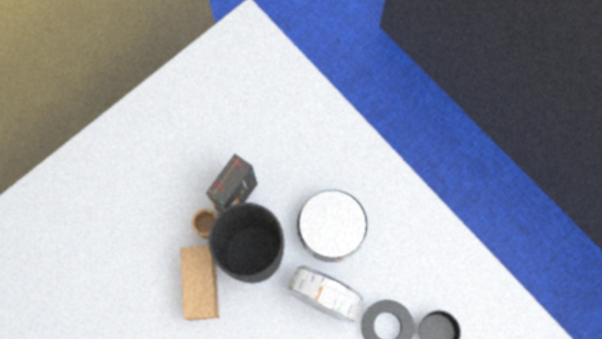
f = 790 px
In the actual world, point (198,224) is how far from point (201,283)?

8.8 cm

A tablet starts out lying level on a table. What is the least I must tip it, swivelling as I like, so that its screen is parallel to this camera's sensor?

13 degrees

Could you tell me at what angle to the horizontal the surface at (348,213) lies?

0 degrees

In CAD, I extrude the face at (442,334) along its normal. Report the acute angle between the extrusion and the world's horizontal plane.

90 degrees

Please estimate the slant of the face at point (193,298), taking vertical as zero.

90 degrees

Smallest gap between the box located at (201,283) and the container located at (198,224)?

1.3 cm

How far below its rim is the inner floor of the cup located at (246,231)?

12.0 cm

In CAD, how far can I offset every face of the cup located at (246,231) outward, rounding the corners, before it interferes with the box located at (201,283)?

0.8 cm

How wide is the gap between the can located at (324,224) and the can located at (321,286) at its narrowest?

1.9 cm

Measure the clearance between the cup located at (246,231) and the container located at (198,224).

1.1 cm

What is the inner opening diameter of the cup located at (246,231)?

7.5 cm

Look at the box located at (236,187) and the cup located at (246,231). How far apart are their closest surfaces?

0.8 cm

